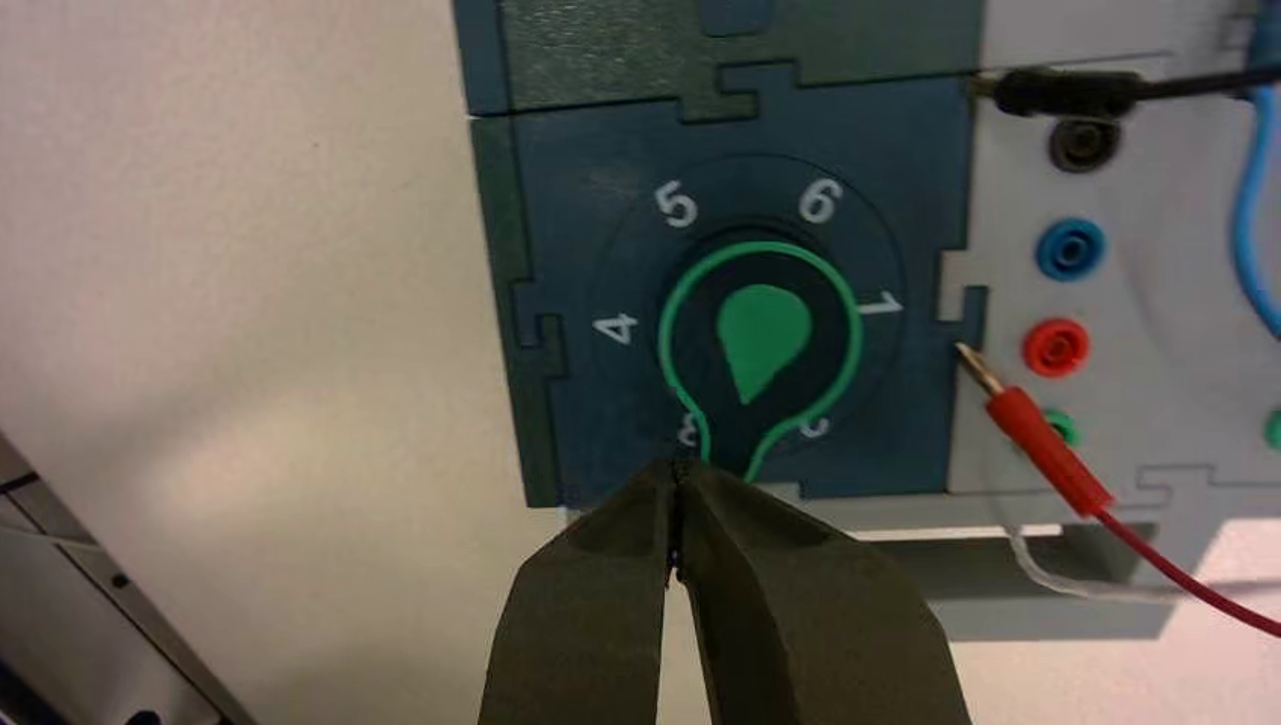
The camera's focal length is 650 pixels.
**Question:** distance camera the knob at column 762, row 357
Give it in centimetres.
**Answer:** I'd estimate 13.3 centimetres.

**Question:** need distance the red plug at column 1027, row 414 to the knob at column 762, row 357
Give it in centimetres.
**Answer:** Approximately 5.8 centimetres.

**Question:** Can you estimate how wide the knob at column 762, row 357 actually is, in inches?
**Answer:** Close to 1.6 inches.

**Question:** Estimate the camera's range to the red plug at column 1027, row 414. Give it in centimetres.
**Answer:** It's about 13.4 centimetres away.

